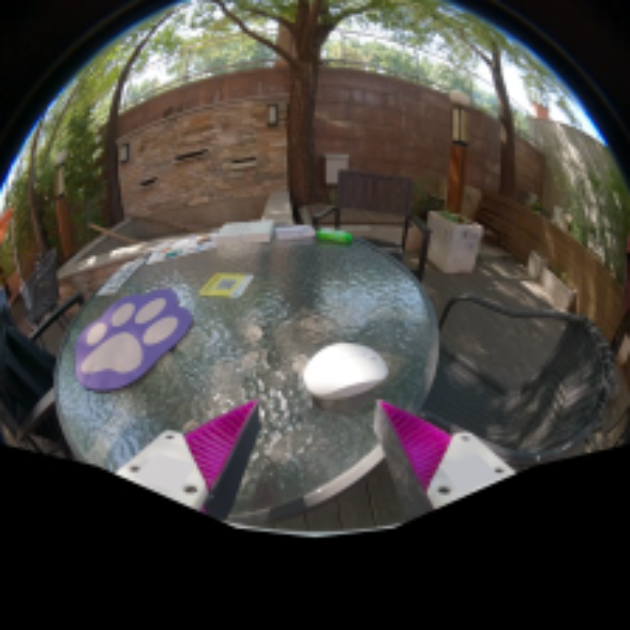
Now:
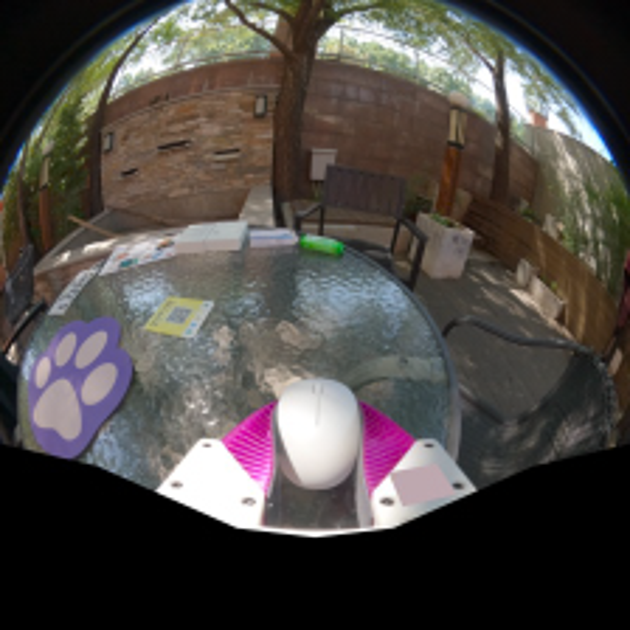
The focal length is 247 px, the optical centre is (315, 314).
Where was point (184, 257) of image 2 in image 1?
[223, 248]
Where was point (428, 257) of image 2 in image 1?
[439, 252]
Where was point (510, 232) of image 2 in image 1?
[520, 226]
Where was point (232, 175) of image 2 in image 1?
[249, 183]
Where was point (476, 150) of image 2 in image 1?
[483, 147]
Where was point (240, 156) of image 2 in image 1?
[256, 164]
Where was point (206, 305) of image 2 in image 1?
[247, 277]
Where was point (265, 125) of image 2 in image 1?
[279, 133]
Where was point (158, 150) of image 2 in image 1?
[176, 161]
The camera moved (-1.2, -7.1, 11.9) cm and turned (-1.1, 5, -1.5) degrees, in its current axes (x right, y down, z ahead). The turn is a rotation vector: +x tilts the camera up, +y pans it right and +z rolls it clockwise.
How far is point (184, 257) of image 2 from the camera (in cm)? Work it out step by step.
In image 1: (223, 248)
Lens distortion: too large to triangulate
Depth ≈ 45.7 cm
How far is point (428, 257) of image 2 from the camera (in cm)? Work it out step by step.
In image 1: (439, 252)
Lens distortion: too large to triangulate
Depth ≈ 206.0 cm
